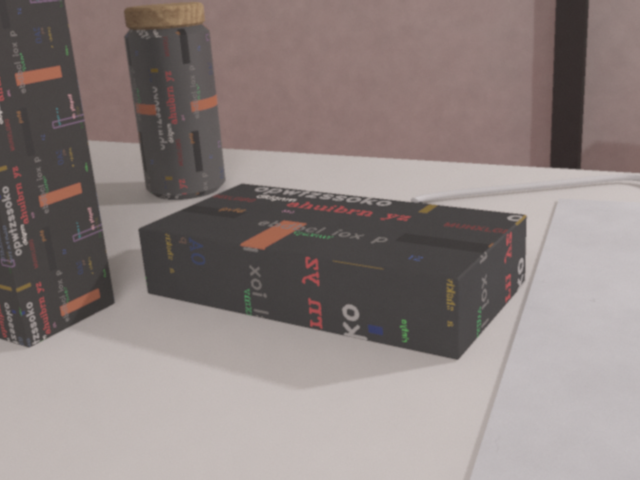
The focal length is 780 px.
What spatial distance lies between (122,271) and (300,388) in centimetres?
18.2

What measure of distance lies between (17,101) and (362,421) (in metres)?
0.208

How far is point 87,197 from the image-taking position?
1.294 feet

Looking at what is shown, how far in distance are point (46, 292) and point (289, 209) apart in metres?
0.133

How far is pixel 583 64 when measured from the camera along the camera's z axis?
248.4 cm

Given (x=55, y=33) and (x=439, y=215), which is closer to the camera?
(x=55, y=33)

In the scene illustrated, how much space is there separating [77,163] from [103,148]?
428mm

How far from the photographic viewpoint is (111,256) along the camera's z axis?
1.612 feet

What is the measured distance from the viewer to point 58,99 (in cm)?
37.2

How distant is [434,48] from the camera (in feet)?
9.186

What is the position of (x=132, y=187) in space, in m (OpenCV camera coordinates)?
(-0.154, -0.044, 0.647)

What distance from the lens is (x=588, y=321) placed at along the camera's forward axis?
361 millimetres

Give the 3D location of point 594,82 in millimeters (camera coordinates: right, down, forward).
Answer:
(930, -533, 2642)

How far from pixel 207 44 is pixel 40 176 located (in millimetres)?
243

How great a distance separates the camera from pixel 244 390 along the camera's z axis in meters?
0.326

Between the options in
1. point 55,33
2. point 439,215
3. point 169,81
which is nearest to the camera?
point 55,33

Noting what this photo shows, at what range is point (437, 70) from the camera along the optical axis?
2.824 meters

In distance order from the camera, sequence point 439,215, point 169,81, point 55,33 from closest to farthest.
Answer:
point 55,33 → point 439,215 → point 169,81

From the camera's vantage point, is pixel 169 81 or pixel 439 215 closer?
pixel 439 215

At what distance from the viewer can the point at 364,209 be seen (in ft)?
1.387

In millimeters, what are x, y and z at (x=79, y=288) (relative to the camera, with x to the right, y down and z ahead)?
(-122, 24, 398)

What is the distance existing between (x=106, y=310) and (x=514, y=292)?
0.697 ft
